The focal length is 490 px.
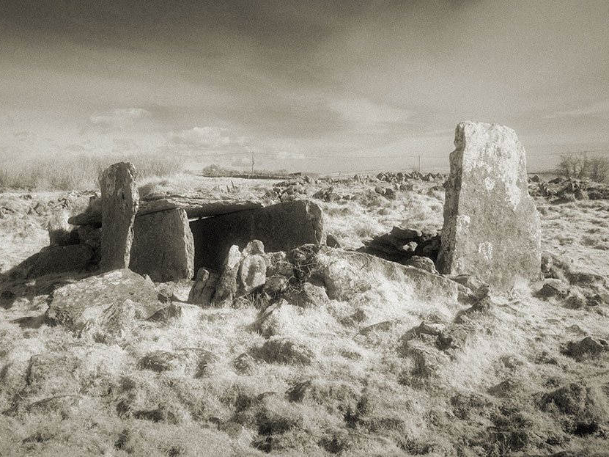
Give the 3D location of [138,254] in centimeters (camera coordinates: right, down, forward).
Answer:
(-237, 38, 693)

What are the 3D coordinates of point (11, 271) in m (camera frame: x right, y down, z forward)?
(-4.49, 0.65, 7.39)

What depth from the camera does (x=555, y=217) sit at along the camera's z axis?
1119cm

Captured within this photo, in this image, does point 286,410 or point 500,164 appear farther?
point 500,164

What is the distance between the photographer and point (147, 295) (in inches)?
219

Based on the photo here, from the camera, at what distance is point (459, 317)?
488cm

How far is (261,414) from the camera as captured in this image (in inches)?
128

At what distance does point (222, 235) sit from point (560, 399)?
5682mm

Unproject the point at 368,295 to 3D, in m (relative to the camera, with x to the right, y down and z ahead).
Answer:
(0.69, 0.71, 5.20)

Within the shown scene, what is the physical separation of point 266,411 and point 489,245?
4117 mm

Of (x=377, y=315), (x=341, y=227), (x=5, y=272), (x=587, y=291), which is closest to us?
(x=377, y=315)

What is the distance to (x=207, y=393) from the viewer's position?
3520mm

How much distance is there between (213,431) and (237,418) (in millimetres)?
207

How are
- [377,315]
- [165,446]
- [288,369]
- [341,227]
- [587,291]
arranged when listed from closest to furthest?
[165,446] → [288,369] → [377,315] → [587,291] → [341,227]

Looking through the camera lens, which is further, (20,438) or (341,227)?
(341,227)

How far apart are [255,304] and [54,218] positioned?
4.98 m

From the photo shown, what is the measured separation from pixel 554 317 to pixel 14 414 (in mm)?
4987

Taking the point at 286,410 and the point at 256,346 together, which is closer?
the point at 286,410

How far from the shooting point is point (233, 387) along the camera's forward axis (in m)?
3.58

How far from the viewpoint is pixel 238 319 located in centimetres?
484

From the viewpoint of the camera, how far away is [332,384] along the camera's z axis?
11.7 ft

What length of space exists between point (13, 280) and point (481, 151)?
686 centimetres

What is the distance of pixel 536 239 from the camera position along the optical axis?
6.50m
